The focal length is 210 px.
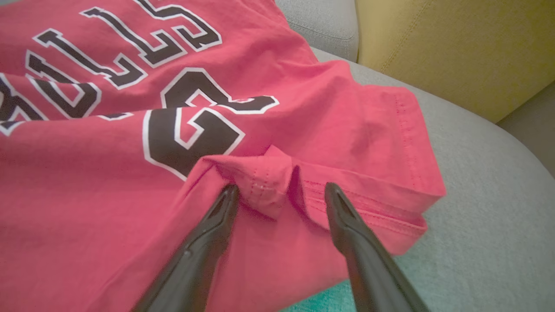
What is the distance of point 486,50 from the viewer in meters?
0.33

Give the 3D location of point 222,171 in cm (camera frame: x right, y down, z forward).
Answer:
(-2.6, -0.1, 9.9)

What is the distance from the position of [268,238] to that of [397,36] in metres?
0.44

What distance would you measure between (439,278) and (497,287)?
0.05m

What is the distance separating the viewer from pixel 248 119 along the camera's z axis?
12.3 cm

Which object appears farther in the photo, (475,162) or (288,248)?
(475,162)

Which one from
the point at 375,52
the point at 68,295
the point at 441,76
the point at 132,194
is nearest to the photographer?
the point at 68,295

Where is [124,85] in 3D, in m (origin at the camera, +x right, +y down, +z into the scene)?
(-0.094, -0.054, 0.129)

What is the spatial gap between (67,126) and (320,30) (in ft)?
1.53

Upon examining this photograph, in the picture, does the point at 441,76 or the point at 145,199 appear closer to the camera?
the point at 145,199

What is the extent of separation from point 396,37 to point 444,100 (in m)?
0.15

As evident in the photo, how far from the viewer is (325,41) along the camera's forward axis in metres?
0.43

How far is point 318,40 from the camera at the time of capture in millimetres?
431

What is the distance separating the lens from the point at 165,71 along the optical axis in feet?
0.46

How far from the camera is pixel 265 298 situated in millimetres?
94

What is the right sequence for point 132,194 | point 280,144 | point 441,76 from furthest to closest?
point 441,76 > point 280,144 > point 132,194

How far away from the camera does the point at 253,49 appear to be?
163 millimetres

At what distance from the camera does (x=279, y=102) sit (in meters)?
0.14

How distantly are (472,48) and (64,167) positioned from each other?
52.2 centimetres

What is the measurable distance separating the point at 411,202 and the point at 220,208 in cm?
10.8

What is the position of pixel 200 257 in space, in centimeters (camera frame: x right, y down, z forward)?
(-2.5, 2.8, 6.9)

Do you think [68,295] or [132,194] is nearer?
[68,295]

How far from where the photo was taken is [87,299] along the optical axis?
81 mm
